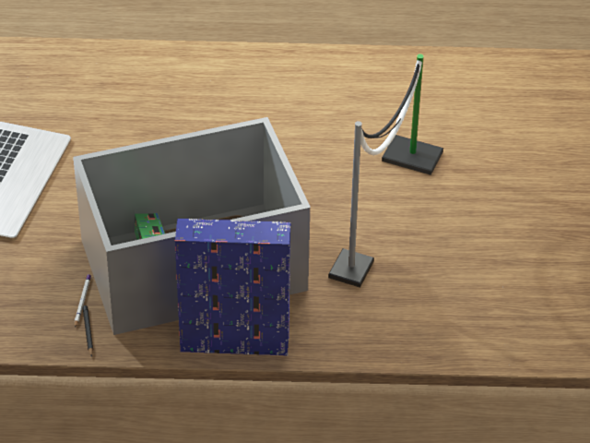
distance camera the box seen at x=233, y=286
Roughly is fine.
3.2 metres.
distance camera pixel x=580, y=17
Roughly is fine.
5.5 metres.
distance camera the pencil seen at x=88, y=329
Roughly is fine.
3.3 metres.
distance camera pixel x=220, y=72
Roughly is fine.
3.9 metres.
